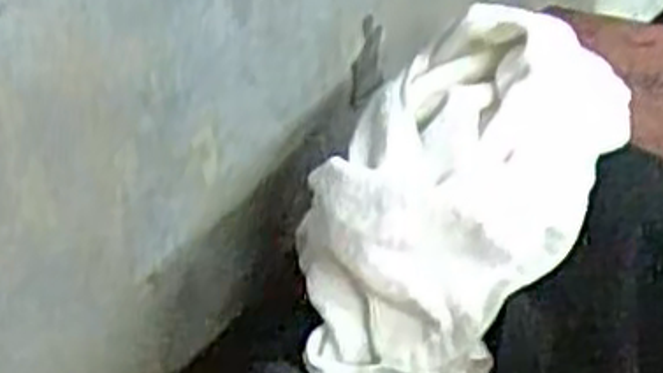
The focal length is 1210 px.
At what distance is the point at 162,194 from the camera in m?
0.729

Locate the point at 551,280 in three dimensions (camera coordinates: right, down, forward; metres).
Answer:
(0.118, 0.050, 0.648)

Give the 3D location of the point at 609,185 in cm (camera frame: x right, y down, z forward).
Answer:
(15.4, 0.0, 66.9)

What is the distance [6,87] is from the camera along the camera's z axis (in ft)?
1.929

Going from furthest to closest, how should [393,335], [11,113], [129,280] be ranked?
[129,280] > [393,335] > [11,113]

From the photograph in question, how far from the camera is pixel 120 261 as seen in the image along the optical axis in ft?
2.374

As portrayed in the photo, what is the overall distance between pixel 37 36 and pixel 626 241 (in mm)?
332

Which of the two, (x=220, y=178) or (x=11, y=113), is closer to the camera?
(x=11, y=113)

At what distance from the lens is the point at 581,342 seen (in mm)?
644

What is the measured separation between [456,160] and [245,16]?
15.7 cm

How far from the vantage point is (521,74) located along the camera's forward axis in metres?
0.661

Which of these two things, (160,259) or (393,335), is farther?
(160,259)

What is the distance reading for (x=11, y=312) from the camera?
0.659m

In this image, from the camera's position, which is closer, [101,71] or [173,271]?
[101,71]

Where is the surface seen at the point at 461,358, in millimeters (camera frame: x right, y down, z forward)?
(69, 91, 641)

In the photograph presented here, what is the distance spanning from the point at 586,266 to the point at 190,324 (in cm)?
26.8

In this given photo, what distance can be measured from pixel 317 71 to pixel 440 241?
0.187 meters

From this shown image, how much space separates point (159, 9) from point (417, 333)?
0.226 m

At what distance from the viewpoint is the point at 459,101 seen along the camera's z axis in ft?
2.225

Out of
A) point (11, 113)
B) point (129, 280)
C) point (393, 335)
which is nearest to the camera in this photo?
point (11, 113)

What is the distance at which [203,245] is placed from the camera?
2.527 feet

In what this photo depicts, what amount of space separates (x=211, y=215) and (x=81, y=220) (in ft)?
0.348

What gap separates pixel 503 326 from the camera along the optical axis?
64.2cm
